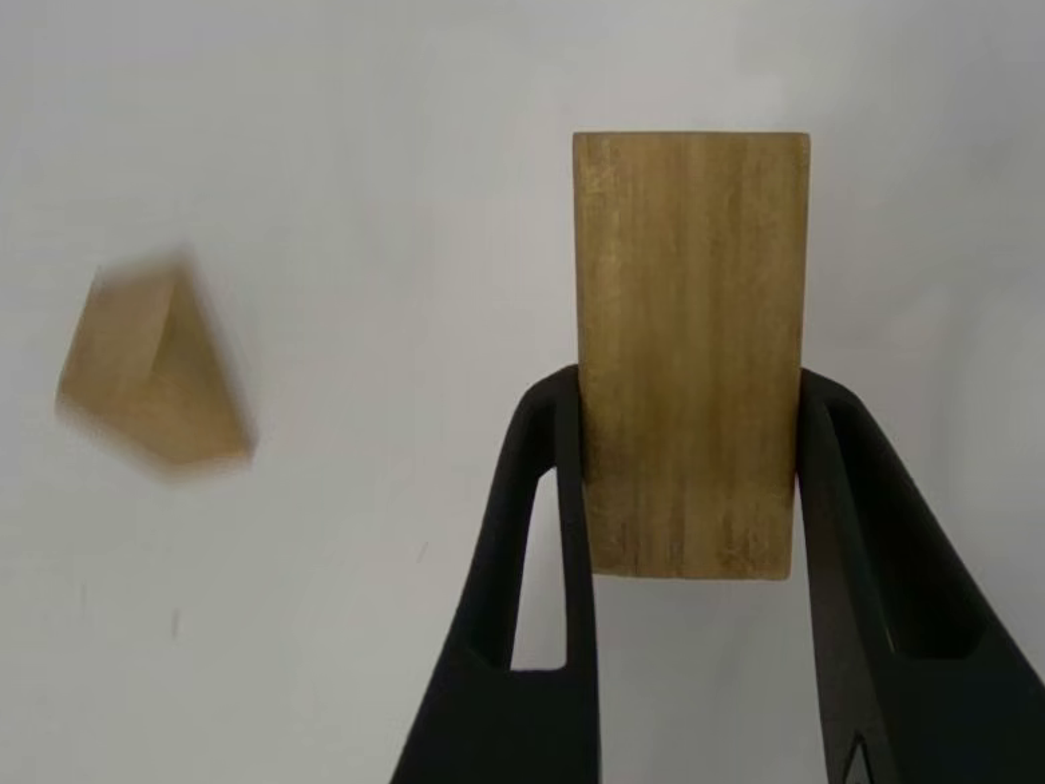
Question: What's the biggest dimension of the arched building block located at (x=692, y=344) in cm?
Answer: Roughly 5.8 cm.

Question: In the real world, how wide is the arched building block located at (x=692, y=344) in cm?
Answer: I'd put it at 2.8 cm.

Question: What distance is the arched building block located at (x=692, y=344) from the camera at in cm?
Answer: 10.9 cm or so.

